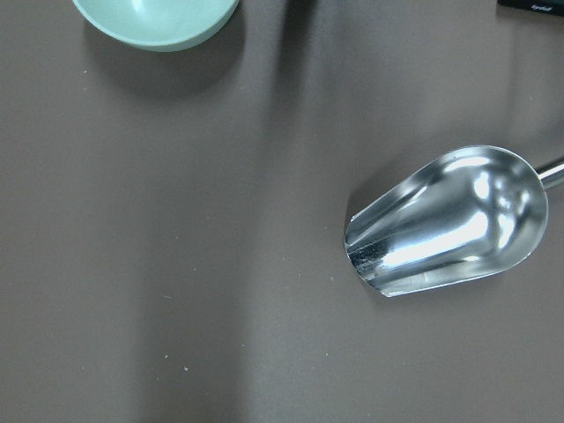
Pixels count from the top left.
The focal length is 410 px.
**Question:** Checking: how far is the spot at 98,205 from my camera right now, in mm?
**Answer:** 341

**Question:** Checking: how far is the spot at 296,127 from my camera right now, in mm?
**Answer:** 342

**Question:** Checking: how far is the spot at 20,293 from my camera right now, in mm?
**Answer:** 341

